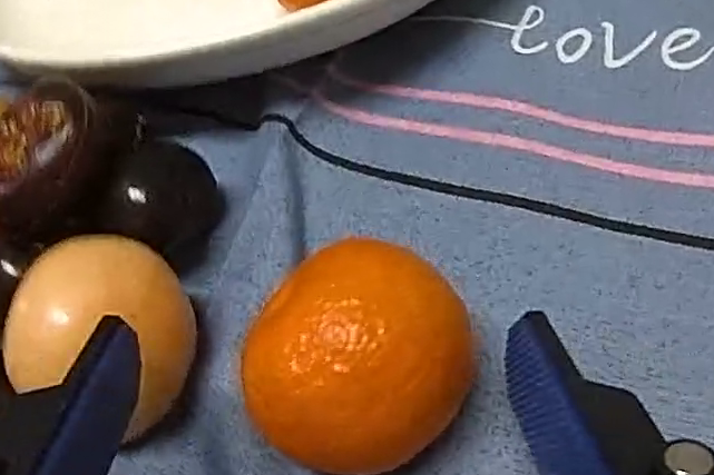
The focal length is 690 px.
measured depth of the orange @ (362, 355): 11.1 centimeters
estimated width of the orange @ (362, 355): 4.0 centimeters
